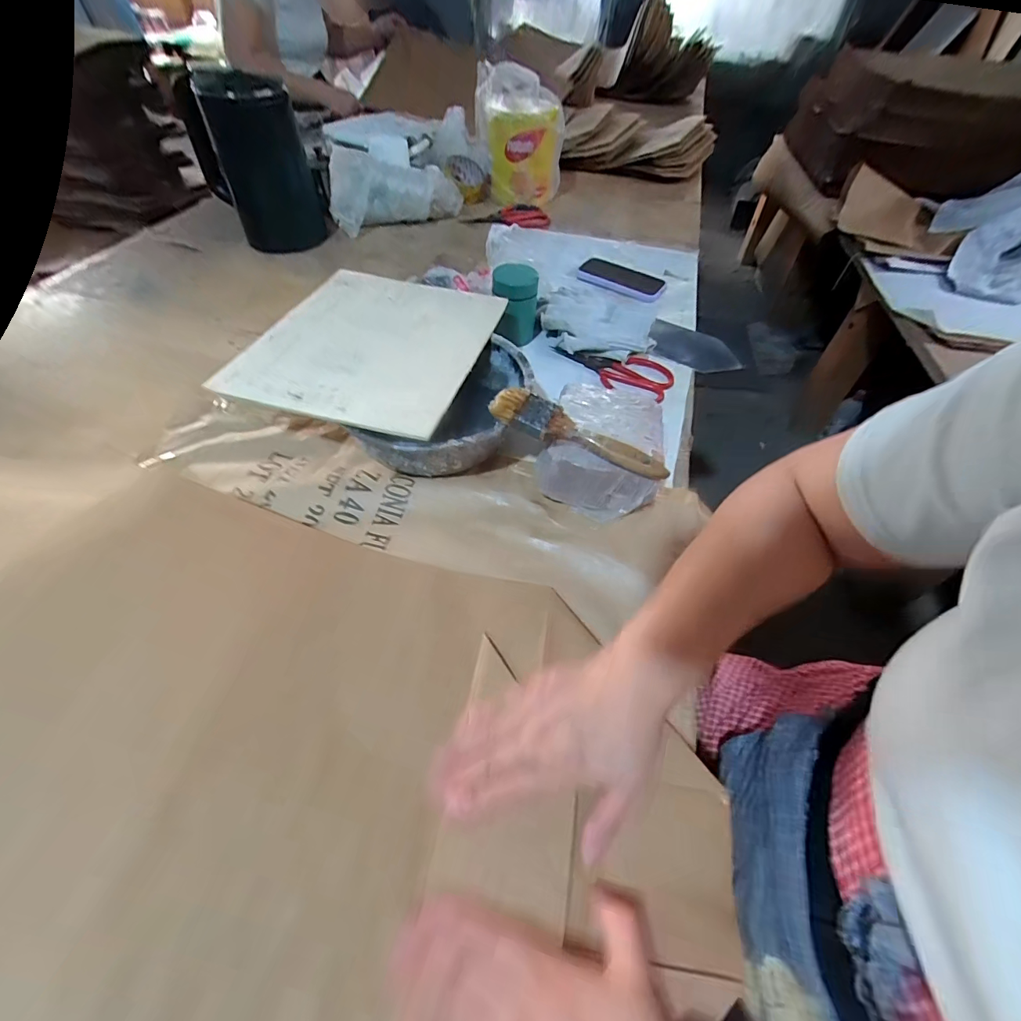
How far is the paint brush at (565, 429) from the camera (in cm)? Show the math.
Edges: (494, 396), (667, 478)
Actual size parallel to the image plane ≈ 17.8 cm
Size in the image = sqrt((667 - 494)^2 + (478 - 396)^2) = 191 px
Focal length ≈ 450 px
Depth = focal length * actual size / size in the image = 450 * 17.8 / 191 = 41.9 cm
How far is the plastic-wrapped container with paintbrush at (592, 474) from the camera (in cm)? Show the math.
Edges: (600, 385), (600, 520)
Actual size parallel to the image plane ≈ 14.4 cm
Size in the image = 520 - 385 = 135 px
Depth = focal length * actual size / size in the image = 450 * 14.4 / 135 = 48.0 cm
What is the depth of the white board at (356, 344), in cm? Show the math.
Edges: (205, 388), (504, 300)
Actual size parallel to the image plane ≈ 35.5 cm
Size in the image = sqrt((504 - 205)^2 + (388 - 300)^2) = 312 px
Depth = focal length * actual size / size in the image = 450 * 35.5 / 312 = 51.2 cm
